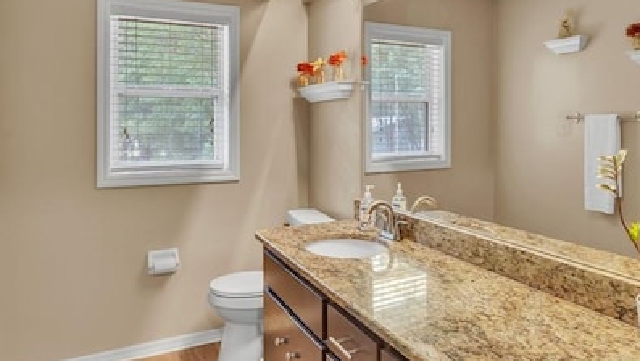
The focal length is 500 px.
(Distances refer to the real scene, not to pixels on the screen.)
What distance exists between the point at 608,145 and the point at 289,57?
7.95 ft

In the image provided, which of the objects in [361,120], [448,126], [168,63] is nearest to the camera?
[448,126]

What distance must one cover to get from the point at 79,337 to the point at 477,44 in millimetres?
2790

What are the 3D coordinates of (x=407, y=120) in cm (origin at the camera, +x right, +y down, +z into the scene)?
(41, -29, 231)

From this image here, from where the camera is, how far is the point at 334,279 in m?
1.75

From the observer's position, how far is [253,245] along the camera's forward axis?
3.48 metres

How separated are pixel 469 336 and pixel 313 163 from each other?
2.33m

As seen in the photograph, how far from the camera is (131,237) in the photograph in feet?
10.5

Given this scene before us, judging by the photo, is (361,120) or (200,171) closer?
(361,120)

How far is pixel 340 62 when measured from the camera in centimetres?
283

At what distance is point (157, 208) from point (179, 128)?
525mm

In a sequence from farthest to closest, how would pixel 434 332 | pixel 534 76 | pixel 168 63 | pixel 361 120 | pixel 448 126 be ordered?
pixel 168 63
pixel 361 120
pixel 448 126
pixel 534 76
pixel 434 332

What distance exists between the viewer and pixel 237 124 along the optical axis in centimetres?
333

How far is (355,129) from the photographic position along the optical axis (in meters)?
2.80

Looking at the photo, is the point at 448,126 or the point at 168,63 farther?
the point at 168,63

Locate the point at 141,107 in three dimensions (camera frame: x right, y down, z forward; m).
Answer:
(-1.10, -0.46, 3.17)

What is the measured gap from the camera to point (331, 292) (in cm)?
166

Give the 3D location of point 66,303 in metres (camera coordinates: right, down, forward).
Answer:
(-1.46, 0.71, 3.11)

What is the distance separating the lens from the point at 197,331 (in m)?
3.39

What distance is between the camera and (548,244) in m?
1.60

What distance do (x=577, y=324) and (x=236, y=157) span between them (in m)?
2.46

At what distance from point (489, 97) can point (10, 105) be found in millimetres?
2559

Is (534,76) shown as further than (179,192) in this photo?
No
